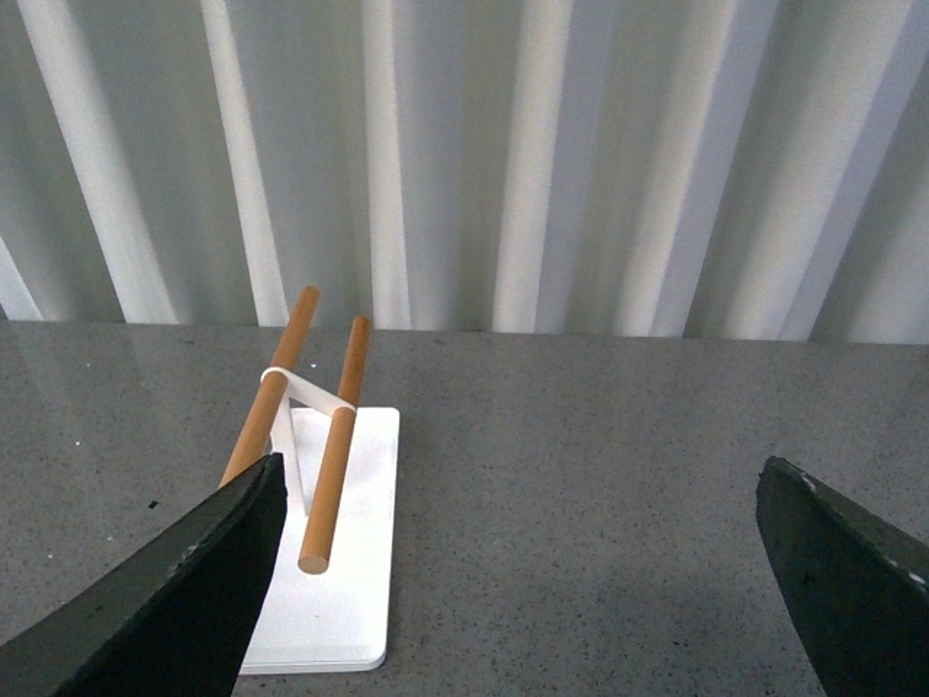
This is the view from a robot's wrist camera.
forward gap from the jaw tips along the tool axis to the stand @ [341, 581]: 18.4 cm.
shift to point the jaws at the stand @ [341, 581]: Left by 9.1 cm / down by 25.6 cm.
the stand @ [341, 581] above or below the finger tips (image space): Below.
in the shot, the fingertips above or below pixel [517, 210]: Below.
